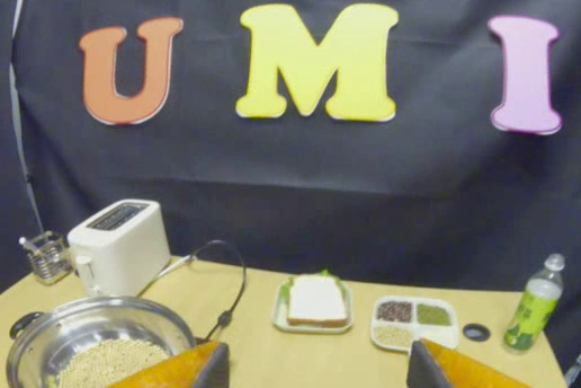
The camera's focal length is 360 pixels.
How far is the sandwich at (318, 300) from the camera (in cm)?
65.7
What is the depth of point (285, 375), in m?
0.51
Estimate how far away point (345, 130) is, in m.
0.78
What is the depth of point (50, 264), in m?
0.63
